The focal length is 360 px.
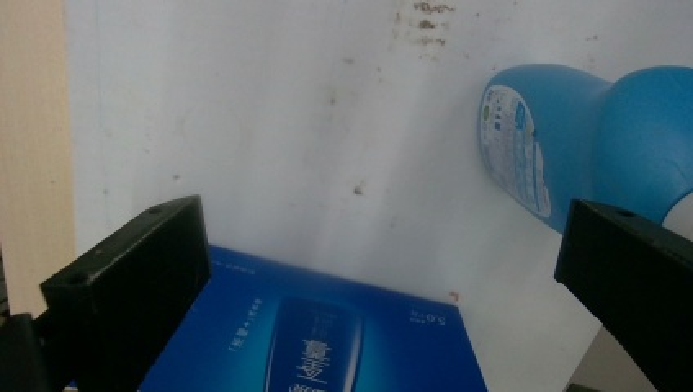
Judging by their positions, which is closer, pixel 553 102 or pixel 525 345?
pixel 553 102

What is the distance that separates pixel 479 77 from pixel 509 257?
0.514ft

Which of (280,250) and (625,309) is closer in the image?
(625,309)

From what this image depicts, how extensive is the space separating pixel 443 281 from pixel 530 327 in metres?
0.099

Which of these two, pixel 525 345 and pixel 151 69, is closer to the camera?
pixel 151 69

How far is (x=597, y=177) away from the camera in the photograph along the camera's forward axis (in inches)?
4.99

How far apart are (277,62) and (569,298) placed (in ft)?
1.073

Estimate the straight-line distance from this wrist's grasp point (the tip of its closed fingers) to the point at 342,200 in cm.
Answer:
18.8

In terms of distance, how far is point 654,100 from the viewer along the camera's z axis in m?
0.119

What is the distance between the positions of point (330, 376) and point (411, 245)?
5.21 inches

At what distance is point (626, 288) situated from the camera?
0.075m

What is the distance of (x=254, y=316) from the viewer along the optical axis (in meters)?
0.252

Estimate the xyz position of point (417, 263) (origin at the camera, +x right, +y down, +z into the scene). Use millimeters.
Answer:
(63, 60, 318)

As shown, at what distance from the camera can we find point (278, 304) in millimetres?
269

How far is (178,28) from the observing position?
26.3 centimetres

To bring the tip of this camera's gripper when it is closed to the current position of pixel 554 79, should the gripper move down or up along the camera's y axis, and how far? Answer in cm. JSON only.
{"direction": "up", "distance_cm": 6.9}

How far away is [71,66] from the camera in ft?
0.908

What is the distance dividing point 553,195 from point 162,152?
285mm

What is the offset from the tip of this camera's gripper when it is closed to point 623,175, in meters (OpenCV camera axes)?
(0.086, -0.015, 0.009)

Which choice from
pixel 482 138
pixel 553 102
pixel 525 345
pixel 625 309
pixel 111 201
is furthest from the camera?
pixel 525 345

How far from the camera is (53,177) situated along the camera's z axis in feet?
1.028

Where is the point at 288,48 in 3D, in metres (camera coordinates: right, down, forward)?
(-0.044, -0.111, 0.264)

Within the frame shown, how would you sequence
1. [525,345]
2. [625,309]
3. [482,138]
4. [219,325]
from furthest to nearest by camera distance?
1. [525,345]
2. [482,138]
3. [219,325]
4. [625,309]

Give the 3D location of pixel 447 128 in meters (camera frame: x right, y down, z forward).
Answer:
(0.078, -0.053, 0.277)

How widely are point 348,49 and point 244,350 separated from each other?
0.219 m

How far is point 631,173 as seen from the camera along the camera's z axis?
120 mm

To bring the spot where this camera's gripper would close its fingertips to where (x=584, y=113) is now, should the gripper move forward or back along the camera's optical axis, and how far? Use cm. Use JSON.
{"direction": "forward", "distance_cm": 2.0}
